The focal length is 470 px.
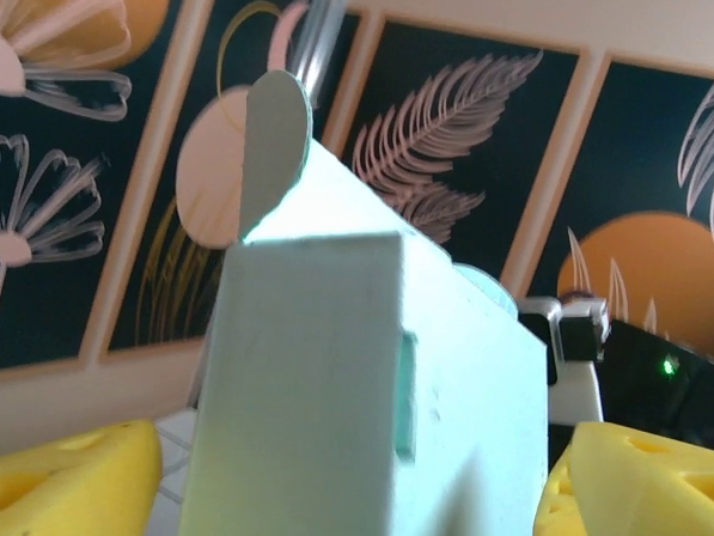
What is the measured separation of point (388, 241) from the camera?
3.26 inches

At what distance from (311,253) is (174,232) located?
24.81 inches

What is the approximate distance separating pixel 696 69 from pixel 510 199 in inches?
11.48

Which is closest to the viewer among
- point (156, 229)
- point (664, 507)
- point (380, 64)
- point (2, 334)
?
point (664, 507)

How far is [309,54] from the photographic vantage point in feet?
2.576

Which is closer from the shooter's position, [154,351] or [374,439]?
[374,439]

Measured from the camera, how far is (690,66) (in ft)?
2.083

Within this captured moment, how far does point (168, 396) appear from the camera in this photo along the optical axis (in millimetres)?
774

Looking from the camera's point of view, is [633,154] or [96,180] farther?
[633,154]

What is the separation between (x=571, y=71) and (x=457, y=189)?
231 millimetres

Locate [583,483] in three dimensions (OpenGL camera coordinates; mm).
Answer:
(41, -40, -85)

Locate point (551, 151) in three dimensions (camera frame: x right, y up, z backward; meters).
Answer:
(0.285, 0.170, -0.688)

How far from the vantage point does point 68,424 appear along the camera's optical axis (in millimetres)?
597

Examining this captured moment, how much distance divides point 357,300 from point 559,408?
196 mm

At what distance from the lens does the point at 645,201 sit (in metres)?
0.648

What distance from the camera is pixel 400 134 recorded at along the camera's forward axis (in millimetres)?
763

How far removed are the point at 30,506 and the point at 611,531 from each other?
0.086 metres

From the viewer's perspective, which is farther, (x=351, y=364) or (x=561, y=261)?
(x=561, y=261)

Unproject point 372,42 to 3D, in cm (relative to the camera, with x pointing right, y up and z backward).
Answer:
(2.6, 37.3, -78.2)

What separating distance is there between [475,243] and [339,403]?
0.668m

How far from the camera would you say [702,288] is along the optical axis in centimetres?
62.1

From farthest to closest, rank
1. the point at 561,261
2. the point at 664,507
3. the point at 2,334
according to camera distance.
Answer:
the point at 561,261 → the point at 2,334 → the point at 664,507

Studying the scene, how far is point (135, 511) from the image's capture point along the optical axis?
0.081 meters
